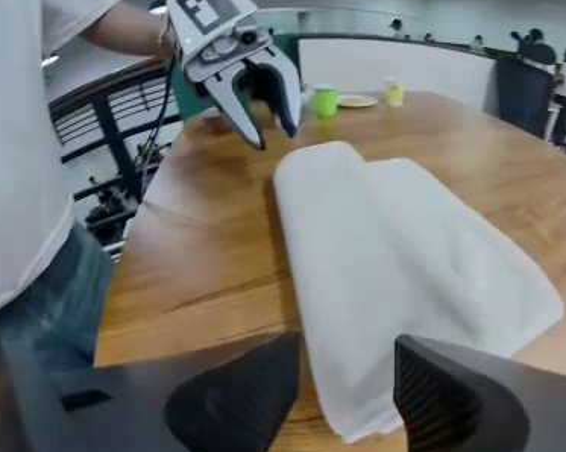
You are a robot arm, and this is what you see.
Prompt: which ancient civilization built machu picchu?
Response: the inca built machu picchu in the 15th century.

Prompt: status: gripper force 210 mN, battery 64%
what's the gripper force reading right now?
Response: 210 mN

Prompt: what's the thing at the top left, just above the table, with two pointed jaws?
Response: a hand-held gripper

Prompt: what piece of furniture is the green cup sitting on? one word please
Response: table

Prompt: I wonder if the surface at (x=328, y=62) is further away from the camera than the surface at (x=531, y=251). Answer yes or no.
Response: Yes.

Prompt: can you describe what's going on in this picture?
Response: a folded white cloth lies on a wooden table between two grippers, with a person in a white shirt standing on the left and a few cups in the background.

